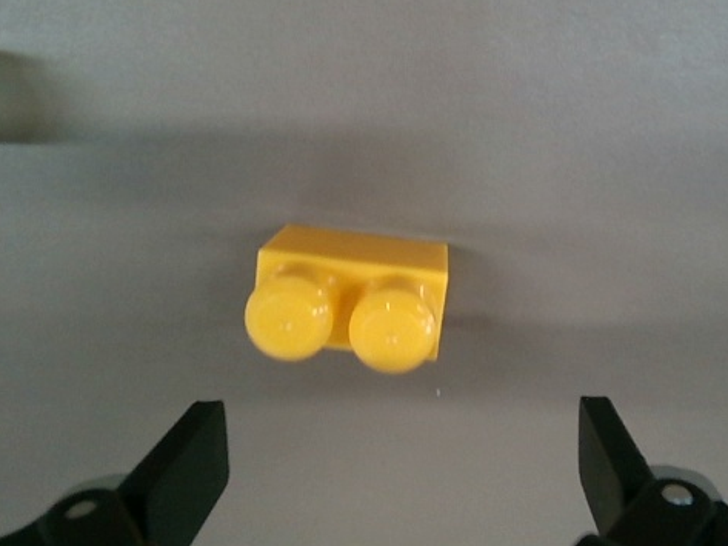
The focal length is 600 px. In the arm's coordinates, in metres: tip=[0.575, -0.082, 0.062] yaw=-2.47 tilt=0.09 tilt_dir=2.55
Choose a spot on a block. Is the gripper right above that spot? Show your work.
Block: at (334, 289)
Where the gripper would land: (408, 375)
Offset right in the picture ≈ -0.023 m
Offset up in the picture ≈ 0.024 m
Picture right, in the arm's axes = (cos(yaw), sin(yaw)) = (cos(-2.47), sin(-2.47)) = (-0.783, -0.622)
Picture up, in the arm's axes = (-sin(yaw), cos(yaw)) = (0.622, -0.783)
Move = offset right · picture right + offset up · picture up = -0.023 · (-0.783, -0.622) + 0.024 · (0.622, -0.783) = (0.033, -0.004) m
Goal = tip + move = (0.575, -0.082) + (0.033, -0.004) = (0.608, -0.086) m
Distance to move = √(0.033² + (-0.004)²) = 0.033 m
Lined up (within 0.02 m)? 0.033 ≥ 0.02, so no
